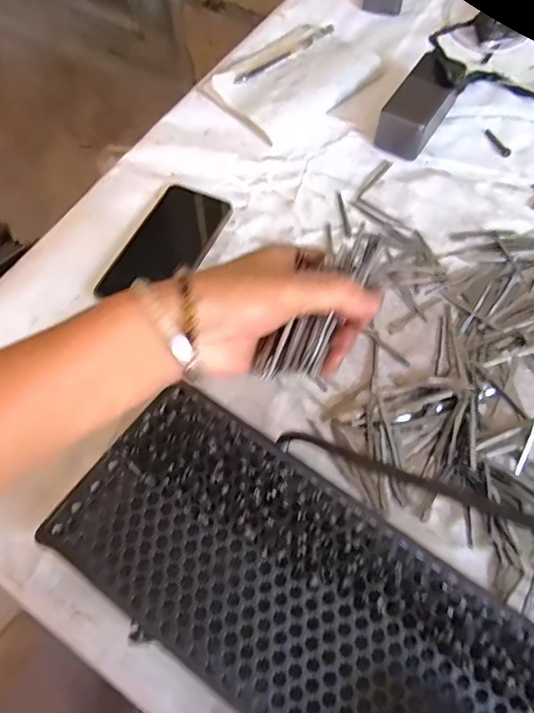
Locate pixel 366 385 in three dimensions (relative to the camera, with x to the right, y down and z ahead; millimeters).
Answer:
(89, 26, 470)

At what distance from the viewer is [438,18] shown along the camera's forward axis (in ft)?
2.43

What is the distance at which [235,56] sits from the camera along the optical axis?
68.9 centimetres

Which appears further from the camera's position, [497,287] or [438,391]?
[497,287]

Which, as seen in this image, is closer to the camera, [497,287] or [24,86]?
[497,287]

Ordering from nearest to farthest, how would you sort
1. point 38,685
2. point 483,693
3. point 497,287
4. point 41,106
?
point 483,693
point 38,685
point 497,287
point 41,106

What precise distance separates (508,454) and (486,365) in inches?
3.32

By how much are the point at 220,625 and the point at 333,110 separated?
0.57m

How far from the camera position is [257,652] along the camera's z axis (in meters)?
0.31

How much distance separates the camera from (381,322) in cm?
50.5

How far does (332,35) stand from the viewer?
701 millimetres

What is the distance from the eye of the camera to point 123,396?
271mm

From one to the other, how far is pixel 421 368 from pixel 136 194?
0.35 meters

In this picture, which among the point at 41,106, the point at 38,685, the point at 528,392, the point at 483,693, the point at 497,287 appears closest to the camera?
the point at 483,693

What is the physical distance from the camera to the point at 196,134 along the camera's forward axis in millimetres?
614

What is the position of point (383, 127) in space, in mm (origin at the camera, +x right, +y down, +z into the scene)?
(131, -257, 590)

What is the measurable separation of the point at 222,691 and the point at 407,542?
5.62 inches

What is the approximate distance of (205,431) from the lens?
14.41 inches

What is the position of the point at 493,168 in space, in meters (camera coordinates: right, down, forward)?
(0.260, -0.215, 0.603)

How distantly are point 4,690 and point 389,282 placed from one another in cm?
47.2

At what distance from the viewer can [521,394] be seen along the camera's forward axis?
466 mm

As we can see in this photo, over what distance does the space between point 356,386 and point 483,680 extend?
23.5 cm

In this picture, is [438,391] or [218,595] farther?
[438,391]
